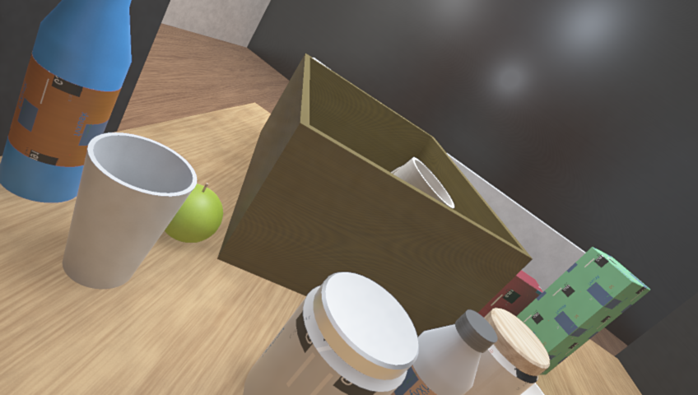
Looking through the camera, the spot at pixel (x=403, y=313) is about 29.5 cm away.
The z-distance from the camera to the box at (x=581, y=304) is 54.3 cm.
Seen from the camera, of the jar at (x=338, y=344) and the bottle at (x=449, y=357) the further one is the bottle.
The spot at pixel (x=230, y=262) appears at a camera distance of 40.2 cm.
